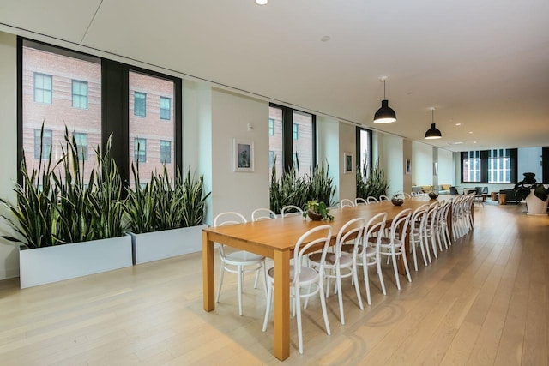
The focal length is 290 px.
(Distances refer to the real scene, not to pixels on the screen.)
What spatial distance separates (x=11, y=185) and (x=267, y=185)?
12.3ft

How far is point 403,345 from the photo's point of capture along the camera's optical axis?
2.11 m

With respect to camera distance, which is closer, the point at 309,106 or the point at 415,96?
the point at 415,96

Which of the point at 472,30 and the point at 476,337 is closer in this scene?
the point at 476,337

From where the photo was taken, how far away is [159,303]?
9.29 feet

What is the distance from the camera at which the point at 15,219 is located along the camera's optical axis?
3484 millimetres

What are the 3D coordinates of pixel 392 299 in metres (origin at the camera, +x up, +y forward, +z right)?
(-1.18, 2.92, 1.19)

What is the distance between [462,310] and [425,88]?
11.2ft

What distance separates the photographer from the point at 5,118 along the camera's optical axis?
3.45 metres

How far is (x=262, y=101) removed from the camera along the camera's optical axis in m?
5.63

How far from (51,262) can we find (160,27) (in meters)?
2.88

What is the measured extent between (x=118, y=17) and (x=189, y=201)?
2.69 metres

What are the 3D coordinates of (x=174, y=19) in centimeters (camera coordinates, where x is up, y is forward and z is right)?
(151, 266, -92)

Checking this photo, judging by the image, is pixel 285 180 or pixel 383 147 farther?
pixel 383 147

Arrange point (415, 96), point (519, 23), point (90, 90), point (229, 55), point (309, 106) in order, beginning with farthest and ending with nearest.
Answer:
point (309, 106), point (415, 96), point (90, 90), point (229, 55), point (519, 23)

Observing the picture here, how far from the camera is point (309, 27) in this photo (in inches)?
109

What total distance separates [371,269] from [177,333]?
2.64 meters

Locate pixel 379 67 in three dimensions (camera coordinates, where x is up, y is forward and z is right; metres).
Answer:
(1.50, 3.75, 1.36)

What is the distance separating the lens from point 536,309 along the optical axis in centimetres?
267

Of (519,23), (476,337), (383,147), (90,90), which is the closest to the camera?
(476,337)

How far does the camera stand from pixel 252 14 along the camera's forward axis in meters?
2.56

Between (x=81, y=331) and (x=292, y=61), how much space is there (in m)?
3.48

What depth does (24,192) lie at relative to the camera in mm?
3273
